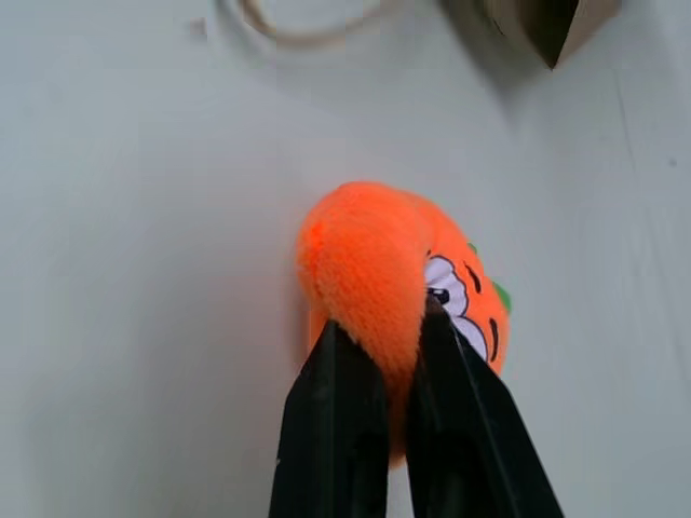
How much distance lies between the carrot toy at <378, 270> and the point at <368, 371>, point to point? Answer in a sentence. distance from the carrot toy at <378, 270> to the point at <368, 371> is roughly 1.7 centimeters
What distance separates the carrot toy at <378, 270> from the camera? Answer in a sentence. The carrot toy at <378, 270> is at a depth of 7.3 centimeters.
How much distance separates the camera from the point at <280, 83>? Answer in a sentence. Measured from the camera, the point at <280, 83> is 14.8 centimeters away.
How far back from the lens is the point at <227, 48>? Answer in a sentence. In camera coordinates, the point at <227, 48> has a depth of 14.2 centimeters.
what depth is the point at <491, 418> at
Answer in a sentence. In camera coordinates, the point at <491, 418> has a depth of 6.2 centimeters.
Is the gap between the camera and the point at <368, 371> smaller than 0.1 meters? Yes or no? yes
